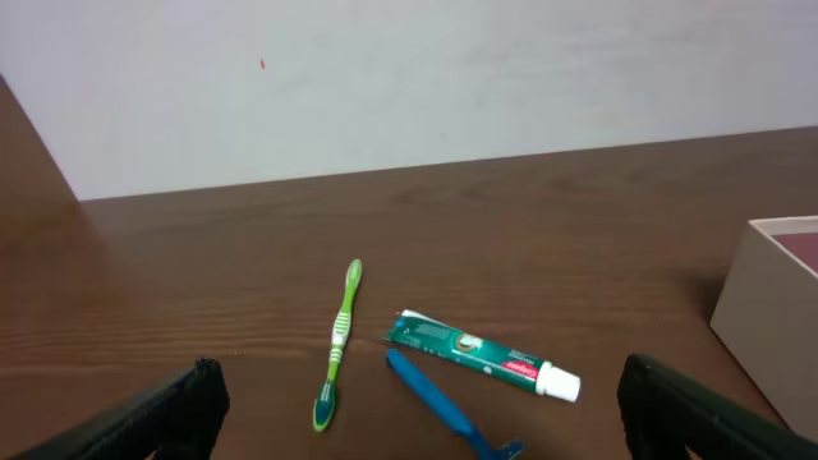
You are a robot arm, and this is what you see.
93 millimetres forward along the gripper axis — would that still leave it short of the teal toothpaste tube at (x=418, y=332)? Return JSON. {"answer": true}
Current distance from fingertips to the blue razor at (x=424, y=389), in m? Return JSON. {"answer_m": 0.186}
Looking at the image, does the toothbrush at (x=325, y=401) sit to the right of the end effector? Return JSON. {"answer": false}
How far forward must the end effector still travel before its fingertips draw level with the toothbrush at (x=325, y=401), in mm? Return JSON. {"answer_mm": 126}
